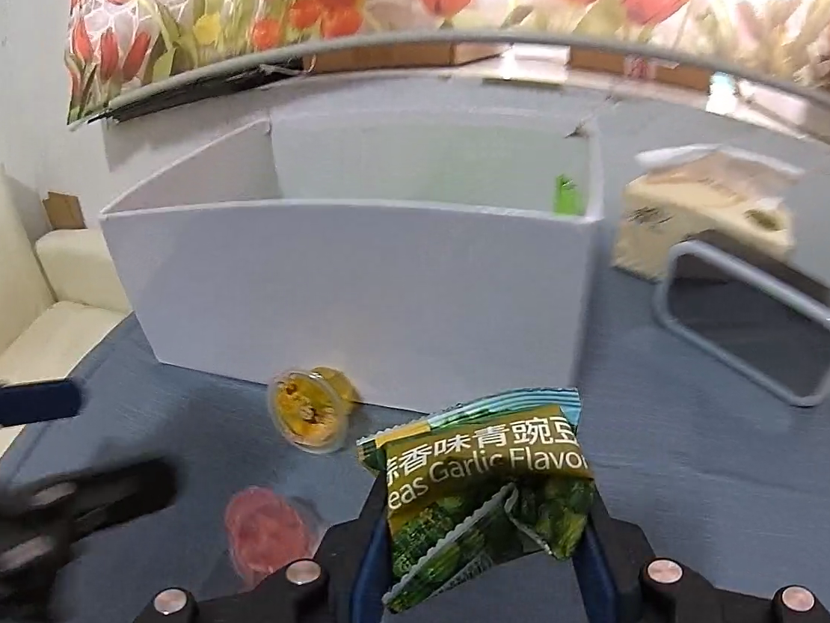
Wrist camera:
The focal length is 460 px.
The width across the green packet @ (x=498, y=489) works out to 4.5 centimetres.
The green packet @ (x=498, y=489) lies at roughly 9.8 centimetres from the camera.
